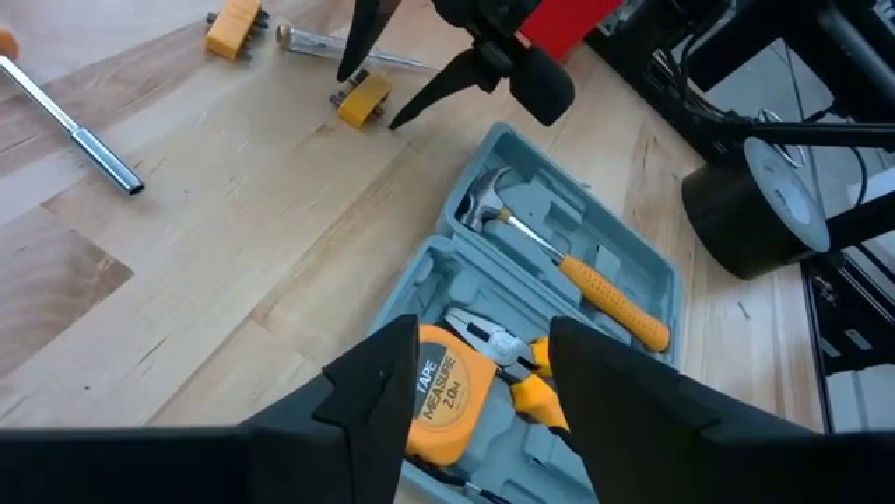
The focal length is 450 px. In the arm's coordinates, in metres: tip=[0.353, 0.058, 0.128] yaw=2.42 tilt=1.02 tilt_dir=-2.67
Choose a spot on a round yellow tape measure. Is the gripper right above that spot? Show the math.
Round yellow tape measure: pixel (455, 371)
Spot straight below the gripper: (323, 433)
Gap right in the image ≈ 0.053 m
Gap up in the image ≈ 0.029 m
Image right, in the arm's axes = (cos(yaw), sin(yaw)) = (cos(2.42), sin(2.42)) = (-0.751, 0.661)
Image up, in the arm's axes = (-sin(yaw), cos(yaw)) = (-0.661, -0.751)
Move = gap right × image right + gap up × image up = 0.053 × (-0.751, 0.661) + 0.029 × (-0.661, -0.751) = (-0.059, 0.013) m
Goal = tip + move = (0.353, 0.058) + (-0.059, 0.013) = (0.294, 0.071) m
Distance to move = √((-0.059)² + 0.013²) = 0.060 m
Lined up (within 0.02 m)? 0.060 ≥ 0.02, so no
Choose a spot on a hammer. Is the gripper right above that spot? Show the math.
Hammer: pixel (483, 207)
Spot straight below the gripper: (323, 433)
Gap right in the image ≈ 0.075 m
Gap up in the image ≈ 0.143 m
Image right, in the arm's axes = (cos(yaw), sin(yaw)) = (cos(2.42), sin(2.42)) = (-0.751, 0.661)
Image up, in the arm's axes = (-sin(yaw), cos(yaw)) = (-0.661, -0.751)
Move = gap right × image right + gap up × image up = 0.075 × (-0.751, 0.661) + 0.143 × (-0.661, -0.751) = (-0.151, -0.058) m
Goal = tip + move = (0.353, 0.058) + (-0.151, -0.058) = (0.202, 0.000) m
Distance to move = √((-0.151)² + (-0.058)²) = 0.162 m
Lined up (within 0.02 m)? 0.162 ≥ 0.02, so no
